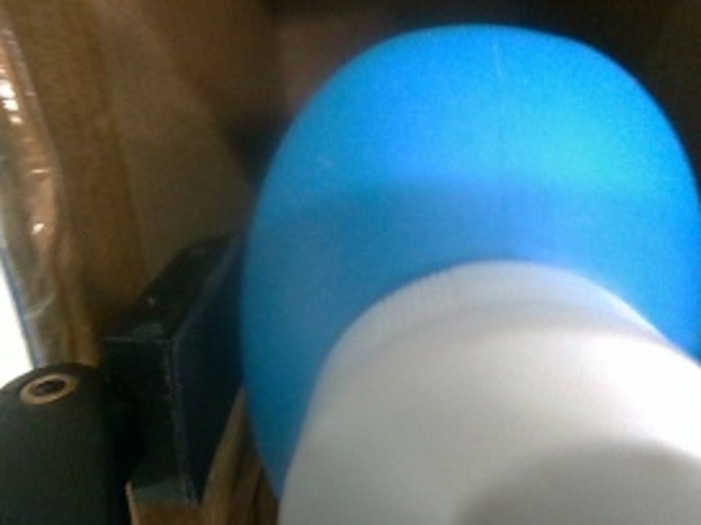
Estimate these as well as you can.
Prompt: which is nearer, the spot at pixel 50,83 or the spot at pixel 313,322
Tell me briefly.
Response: The spot at pixel 50,83 is nearer the lens.

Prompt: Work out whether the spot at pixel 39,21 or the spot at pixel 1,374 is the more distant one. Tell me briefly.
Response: It's the spot at pixel 1,374.

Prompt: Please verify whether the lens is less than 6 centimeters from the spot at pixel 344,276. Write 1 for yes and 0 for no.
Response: 0

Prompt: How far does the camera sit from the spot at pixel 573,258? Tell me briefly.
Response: Estimated at 8.0 centimeters.

